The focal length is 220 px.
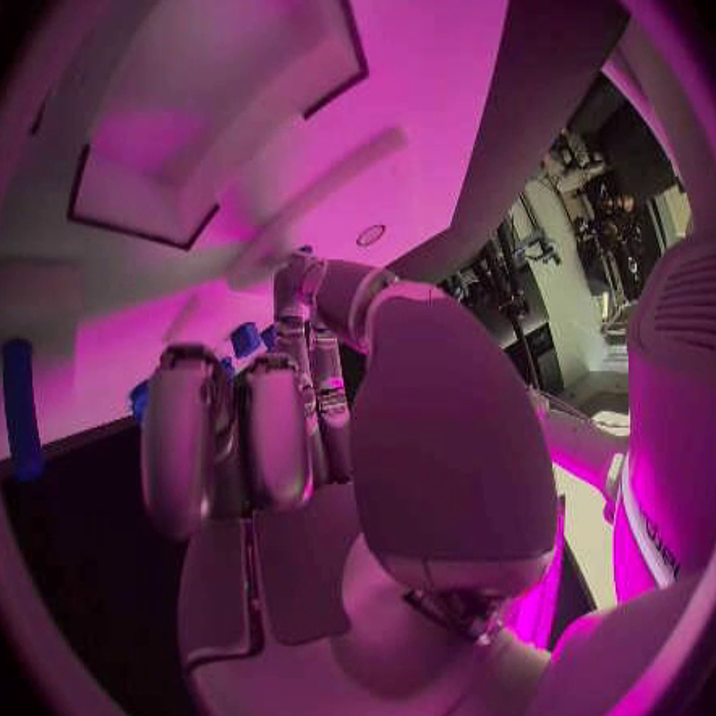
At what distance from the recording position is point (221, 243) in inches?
3.33

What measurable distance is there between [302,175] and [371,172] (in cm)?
3.4

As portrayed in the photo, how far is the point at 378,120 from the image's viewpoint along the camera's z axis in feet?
0.221

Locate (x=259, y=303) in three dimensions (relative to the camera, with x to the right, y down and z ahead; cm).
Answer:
(-7.5, -3.3, 15.5)

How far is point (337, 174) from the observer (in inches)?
3.27

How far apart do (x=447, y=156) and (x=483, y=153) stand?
0.121 ft

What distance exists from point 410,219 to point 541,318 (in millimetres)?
1471

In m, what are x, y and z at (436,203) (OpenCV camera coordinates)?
(0.063, -0.101, 0.153)

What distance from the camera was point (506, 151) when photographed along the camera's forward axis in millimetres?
116

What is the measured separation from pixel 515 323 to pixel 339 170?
0.631m

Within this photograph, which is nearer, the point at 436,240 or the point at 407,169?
the point at 407,169

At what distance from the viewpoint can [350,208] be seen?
0.106 m

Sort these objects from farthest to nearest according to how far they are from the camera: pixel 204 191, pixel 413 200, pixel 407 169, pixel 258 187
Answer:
pixel 413 200 → pixel 407 169 → pixel 258 187 → pixel 204 191

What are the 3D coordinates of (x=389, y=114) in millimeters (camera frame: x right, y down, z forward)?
(12, -79, 66)

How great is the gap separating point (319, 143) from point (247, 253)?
0.060 m

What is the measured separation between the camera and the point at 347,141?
2.80 inches

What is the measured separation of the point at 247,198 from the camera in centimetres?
7.2

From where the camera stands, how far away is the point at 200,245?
0.077 m

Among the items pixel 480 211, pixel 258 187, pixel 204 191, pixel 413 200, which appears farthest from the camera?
pixel 480 211

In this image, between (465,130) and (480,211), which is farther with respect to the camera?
(480,211)

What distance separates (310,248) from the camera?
4.72 inches

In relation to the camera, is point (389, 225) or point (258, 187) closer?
point (258, 187)
